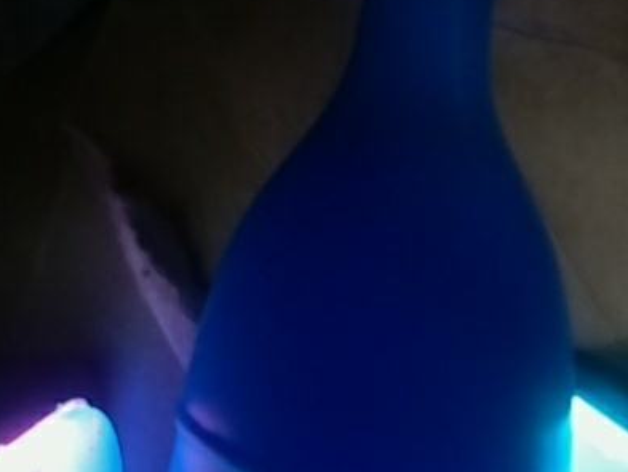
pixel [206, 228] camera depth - 0.067 metres.
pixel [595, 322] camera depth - 0.067 metres.
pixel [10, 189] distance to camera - 0.067 metres.
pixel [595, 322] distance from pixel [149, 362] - 0.057 metres.
